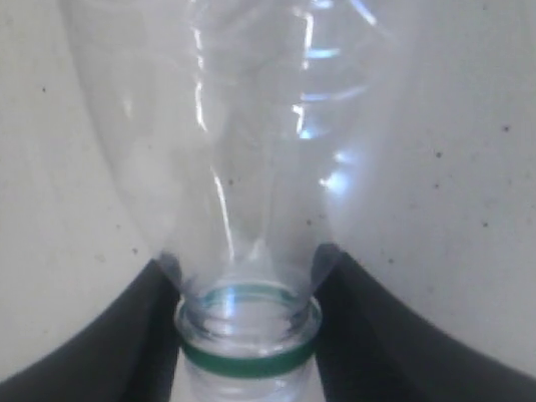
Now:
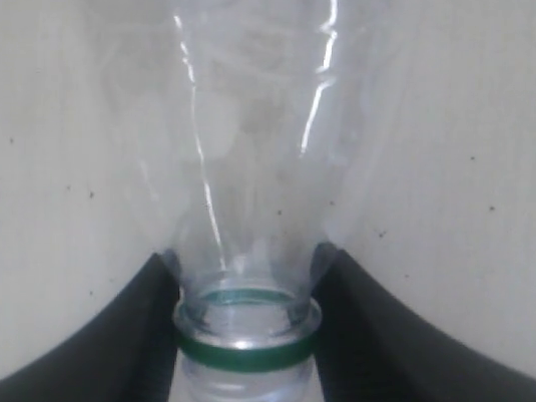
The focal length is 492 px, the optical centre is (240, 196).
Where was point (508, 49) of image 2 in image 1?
out of view
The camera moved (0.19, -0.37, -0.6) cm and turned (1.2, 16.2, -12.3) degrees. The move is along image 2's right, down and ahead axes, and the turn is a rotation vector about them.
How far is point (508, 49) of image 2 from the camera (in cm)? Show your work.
Same point in image 1: out of view, so can't triangulate
Estimated depth ≈ 11.9 cm
